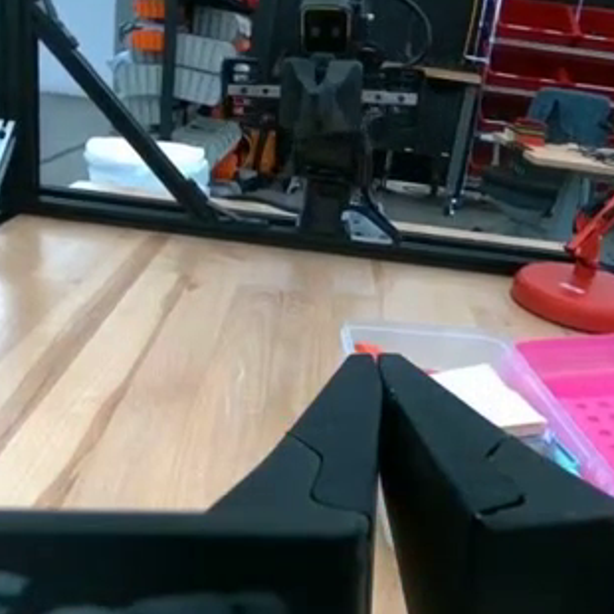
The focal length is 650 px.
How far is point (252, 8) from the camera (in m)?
3.091
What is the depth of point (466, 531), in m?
0.061
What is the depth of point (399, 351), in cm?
49.6
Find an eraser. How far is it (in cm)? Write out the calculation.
Location: (476, 385)
Endpoints: (456, 369), (541, 434)
Apparent size = √((541 - 456)² + (434 - 369)²) = 107 px
Physical size ≈ 6.8 cm
Depth = focal length × physical size / apparent size = 650 × 6.8 / 107 = 41.3 cm
